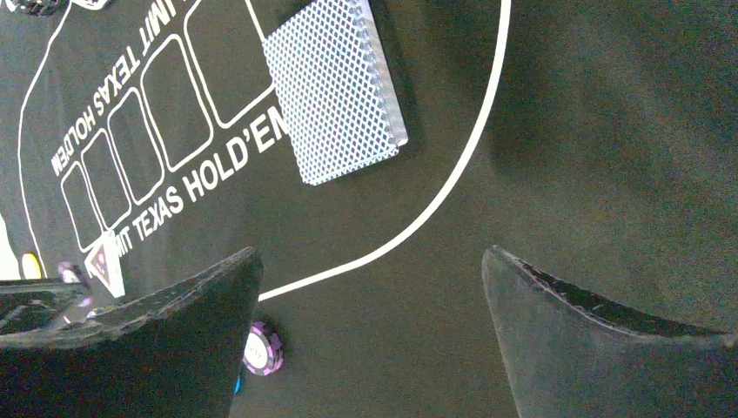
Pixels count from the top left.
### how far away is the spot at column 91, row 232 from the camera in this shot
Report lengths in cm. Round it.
43 cm from the camera.

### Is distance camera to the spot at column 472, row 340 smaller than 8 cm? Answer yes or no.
no

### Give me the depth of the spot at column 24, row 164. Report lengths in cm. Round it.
It's about 51 cm away.

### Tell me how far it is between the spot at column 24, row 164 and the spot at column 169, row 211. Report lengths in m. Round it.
It comes to 0.36 m.

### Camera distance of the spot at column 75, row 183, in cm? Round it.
43 cm.

